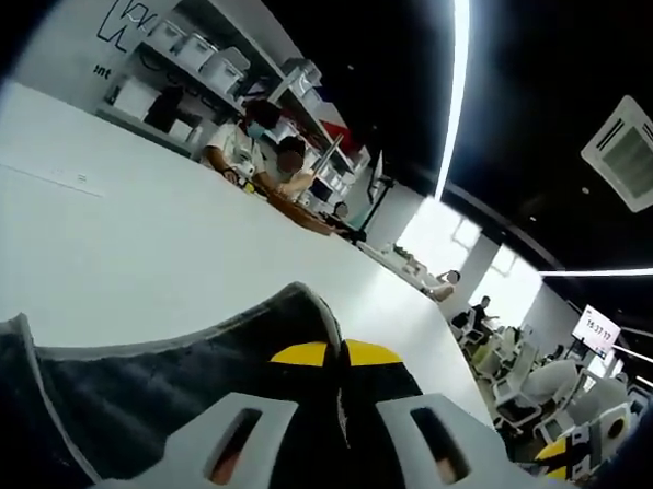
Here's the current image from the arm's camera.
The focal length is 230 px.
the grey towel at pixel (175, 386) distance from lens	8.4 cm
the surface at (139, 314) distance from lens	10.9 cm
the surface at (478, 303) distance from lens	455.0 cm
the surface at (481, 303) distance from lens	428.6 cm
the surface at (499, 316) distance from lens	426.8 cm
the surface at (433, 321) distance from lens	72.9 cm
